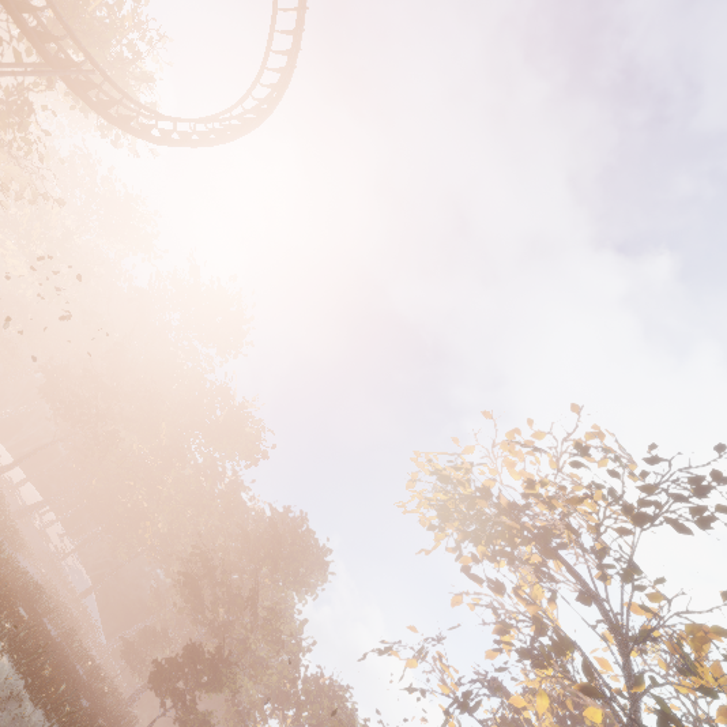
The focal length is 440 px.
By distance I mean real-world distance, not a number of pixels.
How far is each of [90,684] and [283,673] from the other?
2606 cm

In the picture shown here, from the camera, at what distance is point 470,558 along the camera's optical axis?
2566 centimetres

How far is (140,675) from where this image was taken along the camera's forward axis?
4994 cm

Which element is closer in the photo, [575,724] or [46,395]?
[575,724]

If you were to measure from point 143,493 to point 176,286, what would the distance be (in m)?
33.2

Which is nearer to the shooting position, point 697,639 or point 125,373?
point 697,639

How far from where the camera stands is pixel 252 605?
146 ft

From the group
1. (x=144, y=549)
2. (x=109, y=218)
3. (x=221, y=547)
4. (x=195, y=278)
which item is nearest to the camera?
(x=109, y=218)

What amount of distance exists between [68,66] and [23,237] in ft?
136

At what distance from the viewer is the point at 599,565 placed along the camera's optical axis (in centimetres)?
1936

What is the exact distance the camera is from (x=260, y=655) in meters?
48.9

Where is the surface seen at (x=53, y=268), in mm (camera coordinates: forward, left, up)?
(49121, 36224, 10918)

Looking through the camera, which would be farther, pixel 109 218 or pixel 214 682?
pixel 109 218

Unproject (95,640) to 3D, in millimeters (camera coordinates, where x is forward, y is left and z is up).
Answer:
(59674, 38928, -40240)

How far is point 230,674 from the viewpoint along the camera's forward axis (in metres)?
35.3

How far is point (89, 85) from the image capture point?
16.0 m

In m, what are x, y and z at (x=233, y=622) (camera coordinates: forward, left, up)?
(47.39, 14.82, -29.34)

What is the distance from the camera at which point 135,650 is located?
49092 mm

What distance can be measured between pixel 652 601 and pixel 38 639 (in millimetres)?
30364

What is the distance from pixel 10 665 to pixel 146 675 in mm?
42576

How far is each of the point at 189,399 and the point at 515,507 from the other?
51.0 meters

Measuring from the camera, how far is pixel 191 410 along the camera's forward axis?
64.3 meters

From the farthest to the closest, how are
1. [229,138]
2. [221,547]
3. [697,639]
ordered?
[221,547] → [229,138] → [697,639]
